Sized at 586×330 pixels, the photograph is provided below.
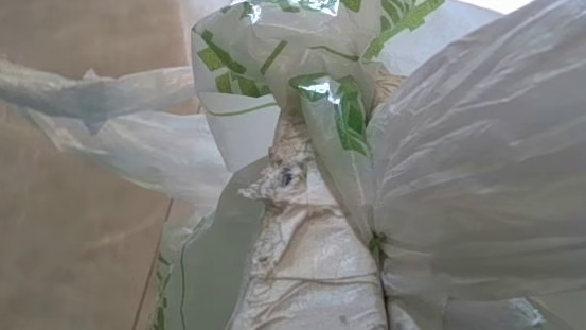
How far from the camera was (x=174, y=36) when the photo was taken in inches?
43.99

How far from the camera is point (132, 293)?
829 mm

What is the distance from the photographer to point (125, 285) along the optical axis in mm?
836

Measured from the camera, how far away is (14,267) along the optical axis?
0.852 m

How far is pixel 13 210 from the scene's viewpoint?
2.972 feet
